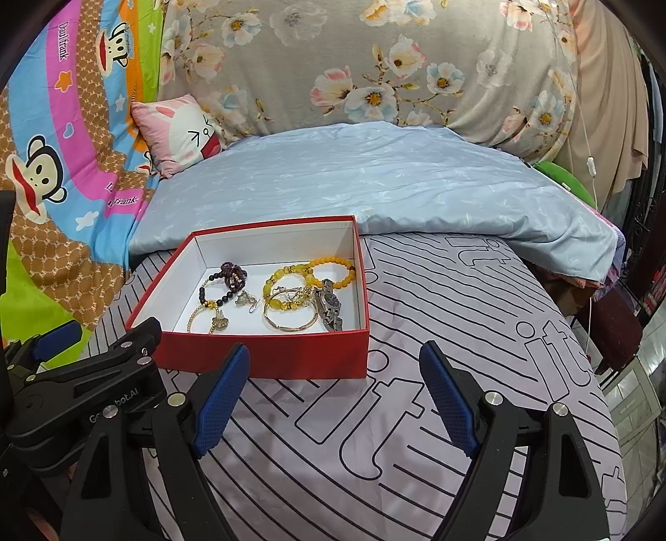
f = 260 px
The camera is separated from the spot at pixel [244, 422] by 18.6 centimeters.
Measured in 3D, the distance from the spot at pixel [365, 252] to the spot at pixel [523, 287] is 23.2 centimeters.
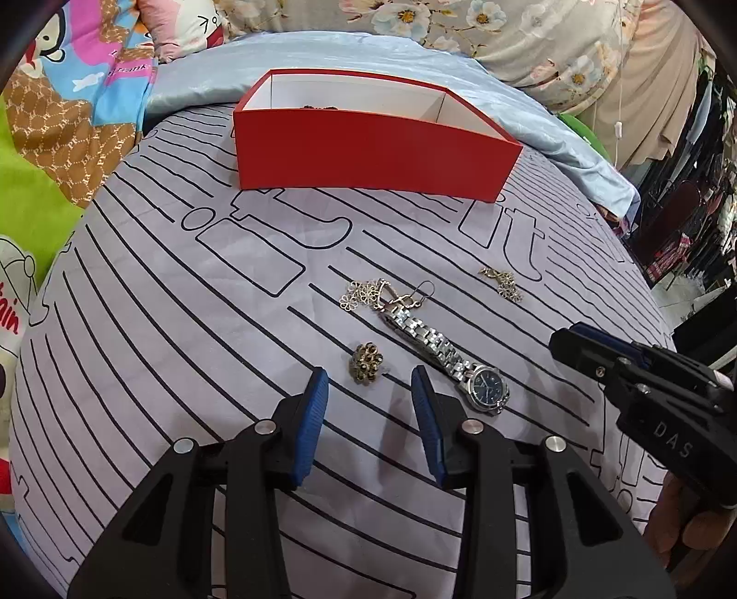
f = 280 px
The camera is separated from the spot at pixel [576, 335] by 11.9 centimeters.
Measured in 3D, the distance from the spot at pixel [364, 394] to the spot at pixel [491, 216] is 19.0 centimeters.
